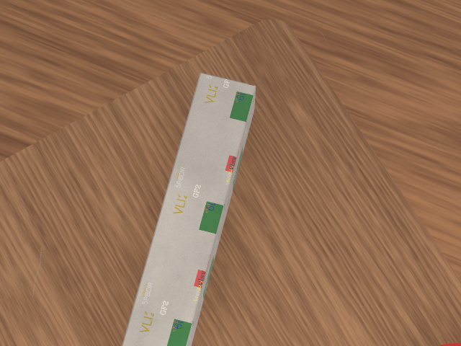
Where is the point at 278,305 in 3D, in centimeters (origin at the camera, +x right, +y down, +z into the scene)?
(3.2, 9.0, 73.2)

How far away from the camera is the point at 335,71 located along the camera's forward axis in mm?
786

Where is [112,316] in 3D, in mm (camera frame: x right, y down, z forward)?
(-79, 96, 730)

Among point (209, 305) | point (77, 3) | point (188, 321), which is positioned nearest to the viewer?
point (188, 321)

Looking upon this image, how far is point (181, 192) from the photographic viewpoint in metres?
0.708

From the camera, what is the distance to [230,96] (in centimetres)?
72.9

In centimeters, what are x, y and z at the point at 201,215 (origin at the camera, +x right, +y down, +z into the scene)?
(-1.9, 2.8, 70.3)

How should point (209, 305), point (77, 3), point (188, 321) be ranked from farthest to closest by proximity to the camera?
point (77, 3) > point (209, 305) > point (188, 321)

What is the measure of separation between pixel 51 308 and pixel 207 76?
0.618ft

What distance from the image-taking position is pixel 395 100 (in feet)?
2.557

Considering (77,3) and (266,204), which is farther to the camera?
(77,3)

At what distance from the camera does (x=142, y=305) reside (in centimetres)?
68.5

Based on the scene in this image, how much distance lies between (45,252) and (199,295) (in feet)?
0.398

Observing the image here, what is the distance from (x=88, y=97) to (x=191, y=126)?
0.098 m

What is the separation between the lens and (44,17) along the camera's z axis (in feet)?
2.622

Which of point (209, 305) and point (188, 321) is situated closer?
point (188, 321)

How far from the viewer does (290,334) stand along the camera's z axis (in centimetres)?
72.6

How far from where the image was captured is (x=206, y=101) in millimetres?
728

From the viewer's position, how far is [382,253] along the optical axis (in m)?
0.743

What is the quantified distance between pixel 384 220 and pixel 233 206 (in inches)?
4.12

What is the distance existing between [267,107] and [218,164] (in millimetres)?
82

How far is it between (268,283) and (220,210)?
0.068 metres
